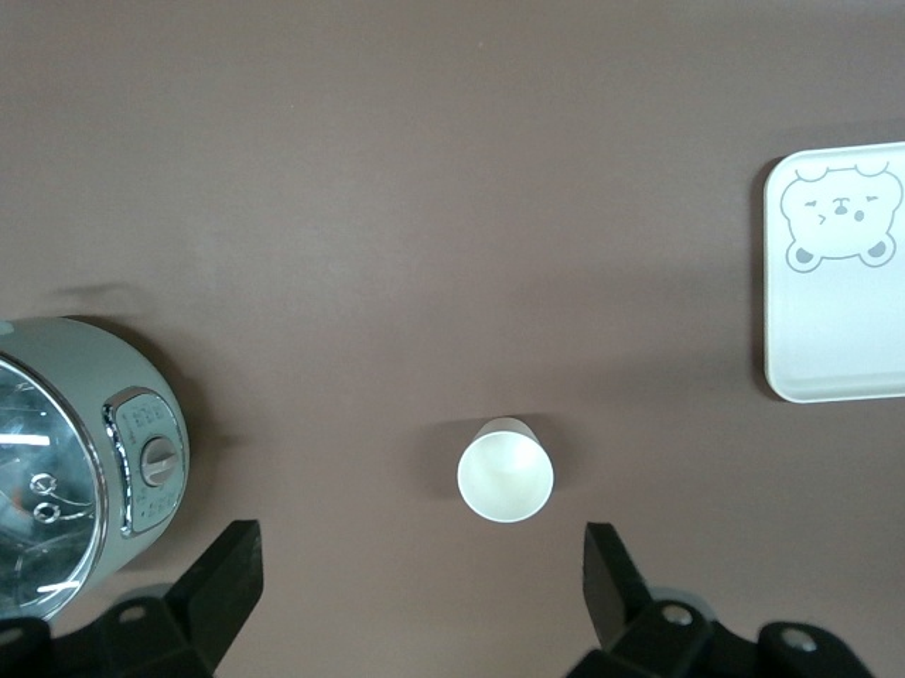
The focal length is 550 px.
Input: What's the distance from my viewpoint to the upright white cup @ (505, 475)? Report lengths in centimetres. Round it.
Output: Maybe 47 cm.
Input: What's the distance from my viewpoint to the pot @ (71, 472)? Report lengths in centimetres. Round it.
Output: Maybe 46 cm.
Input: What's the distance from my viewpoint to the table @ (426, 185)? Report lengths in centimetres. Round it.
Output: Maybe 49 cm.
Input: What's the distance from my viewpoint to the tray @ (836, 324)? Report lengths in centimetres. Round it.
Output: Maybe 49 cm.
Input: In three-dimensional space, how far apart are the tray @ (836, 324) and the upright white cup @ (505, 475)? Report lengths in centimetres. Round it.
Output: It's about 33 cm.
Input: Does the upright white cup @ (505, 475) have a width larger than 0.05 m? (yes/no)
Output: Yes
